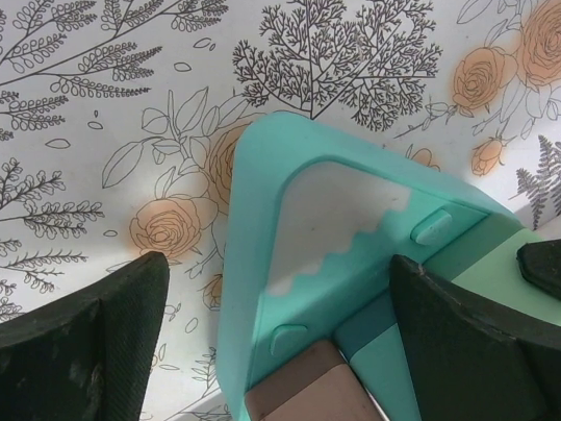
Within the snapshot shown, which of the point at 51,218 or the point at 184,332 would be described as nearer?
the point at 51,218

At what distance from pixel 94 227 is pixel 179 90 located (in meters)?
0.059

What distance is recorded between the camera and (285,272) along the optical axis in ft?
0.421

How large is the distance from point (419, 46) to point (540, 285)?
9.9 centimetres

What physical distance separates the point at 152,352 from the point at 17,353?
2.79 inches

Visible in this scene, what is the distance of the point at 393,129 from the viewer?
6.88 inches

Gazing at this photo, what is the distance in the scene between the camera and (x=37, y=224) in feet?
0.460

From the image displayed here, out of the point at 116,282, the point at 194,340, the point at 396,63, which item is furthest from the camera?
the point at 194,340

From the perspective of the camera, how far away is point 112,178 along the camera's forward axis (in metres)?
0.143

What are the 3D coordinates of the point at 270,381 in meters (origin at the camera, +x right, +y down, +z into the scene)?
(-0.004, 0.062, 0.146)

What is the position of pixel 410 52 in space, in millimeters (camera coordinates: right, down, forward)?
(52, -63, 162)

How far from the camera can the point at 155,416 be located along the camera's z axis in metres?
0.195

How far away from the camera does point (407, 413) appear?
12.4 centimetres

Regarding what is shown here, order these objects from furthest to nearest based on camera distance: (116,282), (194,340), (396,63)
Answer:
(194,340) > (396,63) > (116,282)

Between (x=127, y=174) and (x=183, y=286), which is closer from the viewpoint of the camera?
(x=127, y=174)

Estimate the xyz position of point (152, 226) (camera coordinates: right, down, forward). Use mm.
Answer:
(-49, 6, 155)

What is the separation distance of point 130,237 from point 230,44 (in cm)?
7.9

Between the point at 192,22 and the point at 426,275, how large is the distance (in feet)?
0.352

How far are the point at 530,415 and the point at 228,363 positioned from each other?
118mm

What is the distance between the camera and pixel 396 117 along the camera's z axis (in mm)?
173

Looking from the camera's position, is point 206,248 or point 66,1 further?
point 206,248

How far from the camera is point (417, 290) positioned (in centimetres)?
11.7

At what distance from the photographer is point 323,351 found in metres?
0.145
